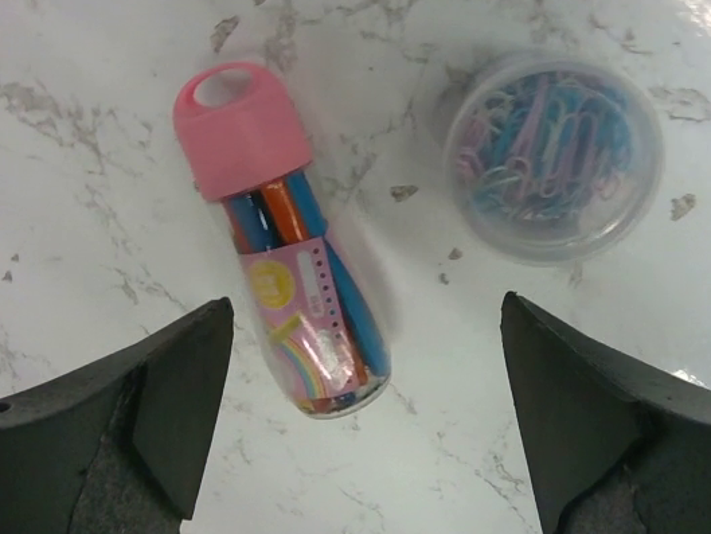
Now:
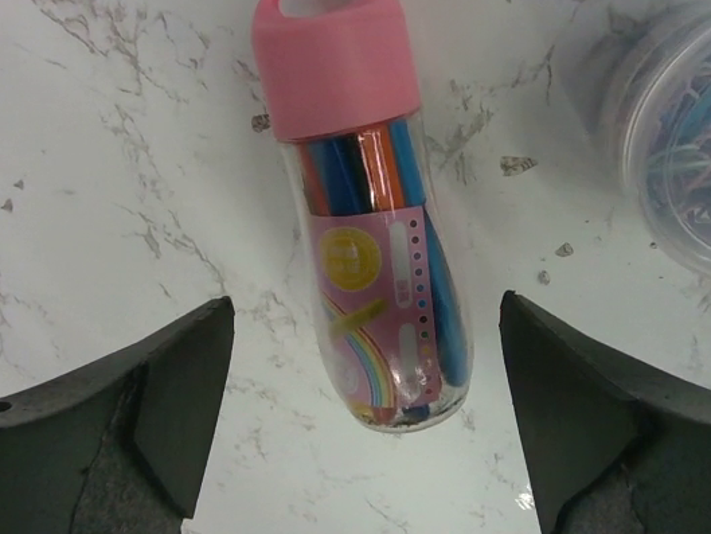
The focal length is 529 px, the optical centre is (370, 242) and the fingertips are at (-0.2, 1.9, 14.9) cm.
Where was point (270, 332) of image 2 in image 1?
[237, 353]
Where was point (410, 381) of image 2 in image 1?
[333, 374]
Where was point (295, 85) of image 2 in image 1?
[209, 160]
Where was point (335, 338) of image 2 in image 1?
[273, 348]
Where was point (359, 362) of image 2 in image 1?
[292, 364]
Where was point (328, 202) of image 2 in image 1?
[250, 243]
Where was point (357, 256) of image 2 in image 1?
[275, 282]
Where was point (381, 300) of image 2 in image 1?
[299, 313]
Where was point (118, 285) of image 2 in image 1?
[107, 331]
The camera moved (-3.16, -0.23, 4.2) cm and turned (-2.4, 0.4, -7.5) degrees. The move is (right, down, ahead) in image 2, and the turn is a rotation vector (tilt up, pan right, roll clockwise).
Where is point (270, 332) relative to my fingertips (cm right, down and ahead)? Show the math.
In image 1: (237, 353)
Lens distortion: small
With the camera's turn undone = (237, 353) rotated by (2.4, -0.4, 7.5) degrees = (222, 312)
Parallax in x = 222 − 270 = -48 px
Pixels from centre = 222 − 370 = -148 px
Depth = (focal length × move right − pixels from centre × move ahead) / parallax = (529 × (-3.16) − (-148) × 4.2) / (-48) = (-1671.64 − (-621.6)) / (-48) = -1050.04 / (-48) = 21.9 cm
Right of the camera = (x − centre x) × depth / focal length = (270 − 370) × 21.9 / 529 = -4.1 cm
Down from the camera = (y − centre y) × depth / focal length = (332 − 242) × 21.9 / 529 = 3.7 cm
From the fingertips = (right, down, depth) − fingertips = (-4.1, 3.7, 21.9) − (-0.2, 1.9, 14.9) = (-3.9, 1.8, 7.0) cm
Is that point where the fingertips would close? no
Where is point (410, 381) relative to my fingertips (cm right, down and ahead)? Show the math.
In image 1: (333, 374)
Lens distortion: small
With the camera's turn undone = (333, 374) rotated by (2.4, -0.4, 7.5) degrees = (314, 345)
Parallax in x = 314 − 410 = -96 px
Pixels from centre = 314 − 370 = -56 px
Depth = (focal length × move right − pixels from centre × move ahead) / parallax = (529 × (-3.16) − (-56) × 4.2) / (-96) = (-1671.64 − (-235.2)) / (-96) = -1436.44 / (-96) = 15.0 cm
Right of the camera = (x − centre x) × depth / focal length = (410 − 370) × 15.0 / 529 = 1.1 cm
Down from the camera = (y − centre y) × depth / focal length = (381 − 242) × 15.0 / 529 = 3.9 cm
From the fingertips = (right, down, depth) − fingertips = (1.1, 3.9, 15.0) − (-0.2, 1.9, 14.9) = (1.3, 2.0, 0.1) cm
Is that point where the fingertips would close? maybe
